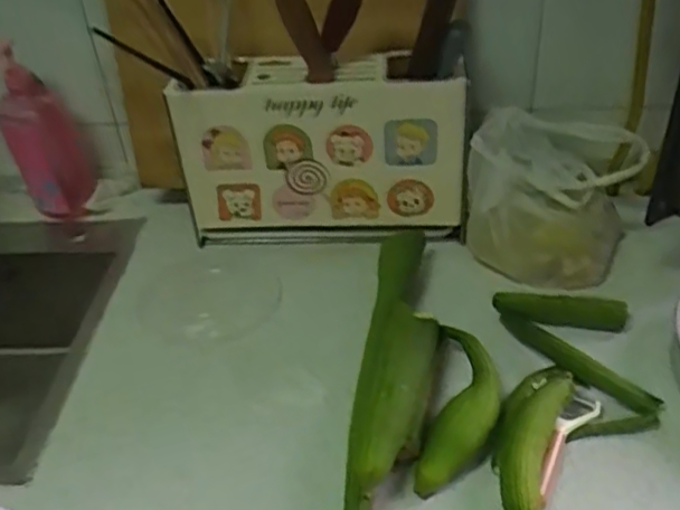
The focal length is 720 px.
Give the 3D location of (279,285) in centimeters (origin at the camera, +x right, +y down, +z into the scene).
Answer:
(-8.0, 4.0, 93.9)

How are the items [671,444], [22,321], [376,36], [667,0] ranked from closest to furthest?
[671,444] → [667,0] → [376,36] → [22,321]

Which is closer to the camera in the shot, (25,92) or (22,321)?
(25,92)

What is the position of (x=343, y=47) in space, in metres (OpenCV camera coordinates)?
(0.005, -0.250, 0.866)

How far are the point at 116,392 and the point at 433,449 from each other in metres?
0.383

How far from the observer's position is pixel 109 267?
1.013 metres

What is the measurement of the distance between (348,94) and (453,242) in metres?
0.257

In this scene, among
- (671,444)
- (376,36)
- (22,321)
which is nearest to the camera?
(671,444)

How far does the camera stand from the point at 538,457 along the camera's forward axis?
25.25 inches

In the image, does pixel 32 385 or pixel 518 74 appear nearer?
pixel 518 74

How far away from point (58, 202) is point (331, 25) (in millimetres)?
483

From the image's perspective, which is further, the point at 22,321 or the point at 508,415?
the point at 22,321

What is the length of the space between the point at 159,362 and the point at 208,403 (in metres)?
0.081

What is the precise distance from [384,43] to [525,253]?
32.3cm

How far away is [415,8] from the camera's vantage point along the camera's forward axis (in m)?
0.914

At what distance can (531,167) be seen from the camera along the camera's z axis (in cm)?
85.7

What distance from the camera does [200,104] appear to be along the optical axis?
835 mm

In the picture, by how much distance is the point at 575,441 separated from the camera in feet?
2.302

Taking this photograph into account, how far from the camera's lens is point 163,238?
101.5cm

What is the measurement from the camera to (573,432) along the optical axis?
0.706 metres

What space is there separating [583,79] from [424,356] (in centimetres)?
51.1

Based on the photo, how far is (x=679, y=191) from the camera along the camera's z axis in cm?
76.6

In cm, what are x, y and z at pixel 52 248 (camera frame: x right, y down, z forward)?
(-40.5, -0.9, 101.2)
